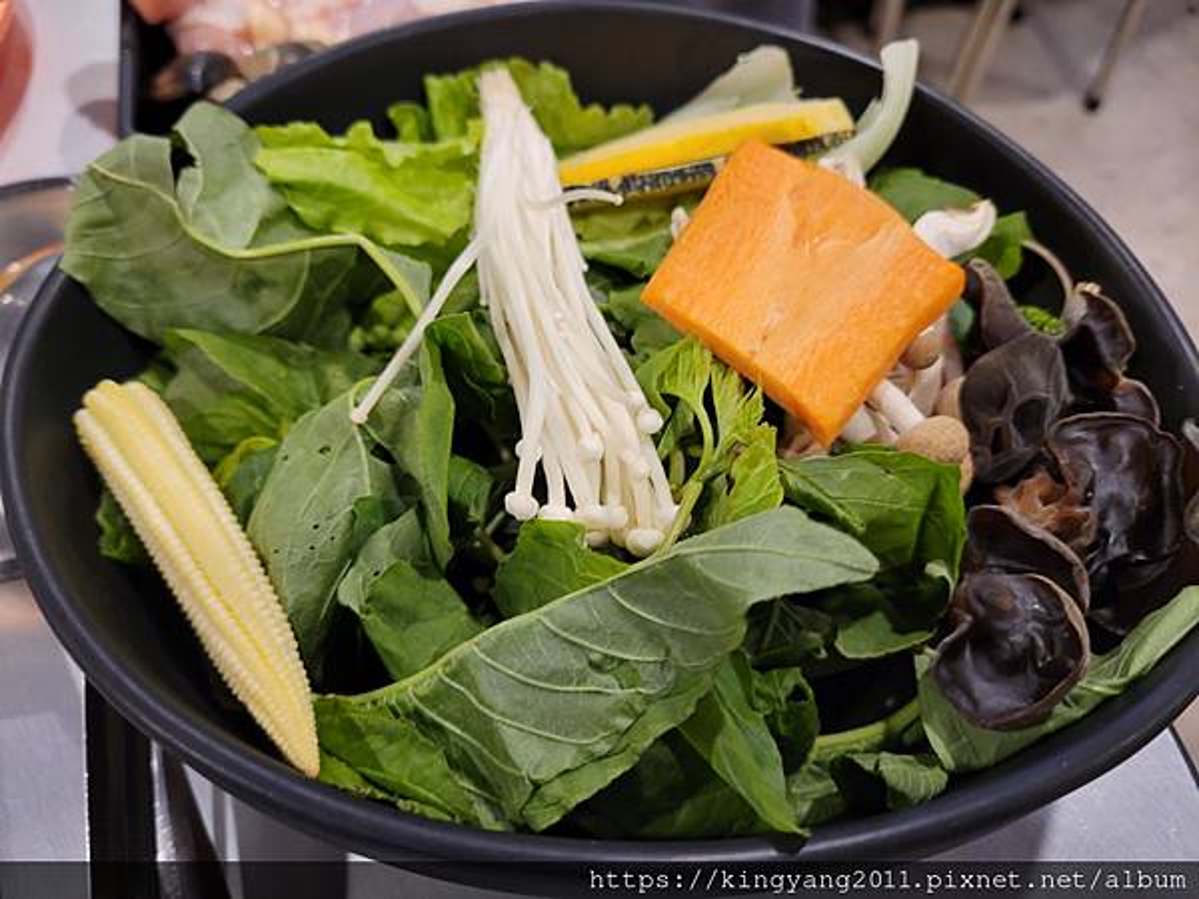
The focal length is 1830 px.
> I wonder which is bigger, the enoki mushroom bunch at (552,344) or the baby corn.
enoki mushroom bunch
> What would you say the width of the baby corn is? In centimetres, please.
2
